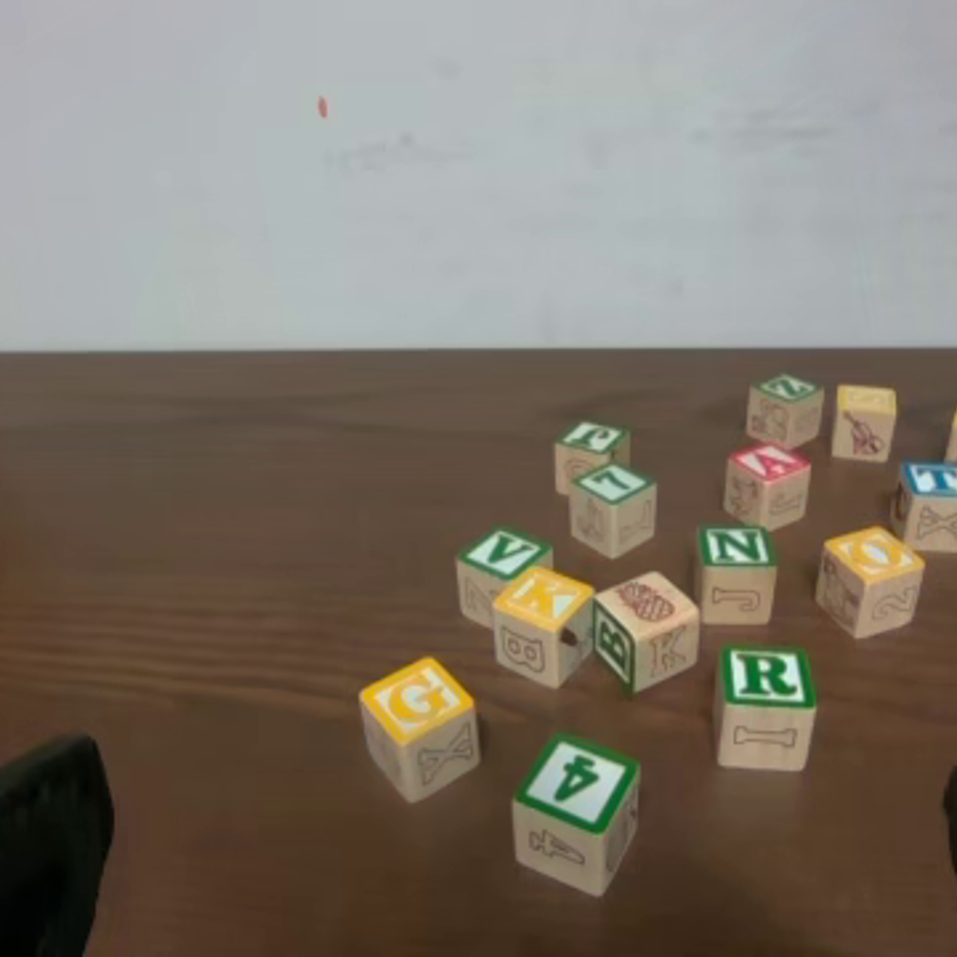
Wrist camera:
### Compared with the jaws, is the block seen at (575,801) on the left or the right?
Right

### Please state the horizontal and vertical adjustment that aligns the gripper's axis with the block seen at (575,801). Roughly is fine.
2 centimeters right; 13 centimeters down

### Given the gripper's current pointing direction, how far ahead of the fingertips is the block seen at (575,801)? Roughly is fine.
12 centimeters

